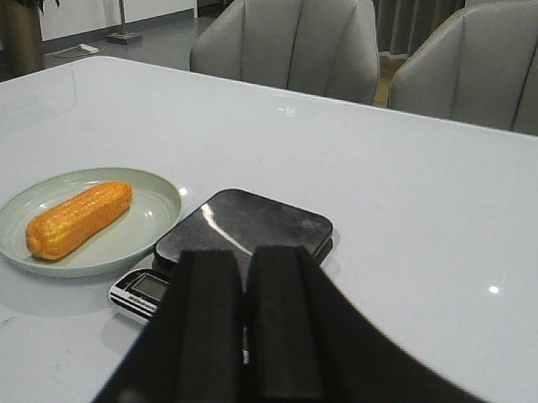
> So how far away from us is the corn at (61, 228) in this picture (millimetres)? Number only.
481
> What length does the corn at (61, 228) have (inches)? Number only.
5
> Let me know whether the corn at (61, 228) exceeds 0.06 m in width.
no
